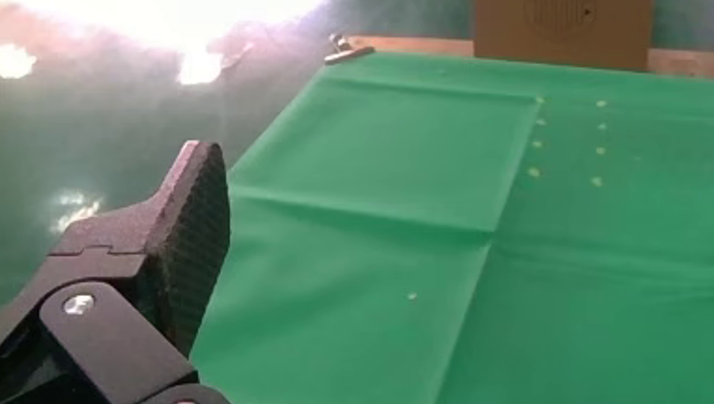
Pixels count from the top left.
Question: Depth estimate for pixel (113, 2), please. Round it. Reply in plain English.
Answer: The z-distance from the camera to pixel (113, 2) is 119 in.

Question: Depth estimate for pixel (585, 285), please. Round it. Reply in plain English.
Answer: The z-distance from the camera to pixel (585, 285) is 30 in.

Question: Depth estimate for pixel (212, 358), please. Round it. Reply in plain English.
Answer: The z-distance from the camera to pixel (212, 358) is 29 in.

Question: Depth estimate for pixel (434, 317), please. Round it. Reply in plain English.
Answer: The z-distance from the camera to pixel (434, 317) is 29 in.

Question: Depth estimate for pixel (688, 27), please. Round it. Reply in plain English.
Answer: The z-distance from the camera to pixel (688, 27) is 94 in.

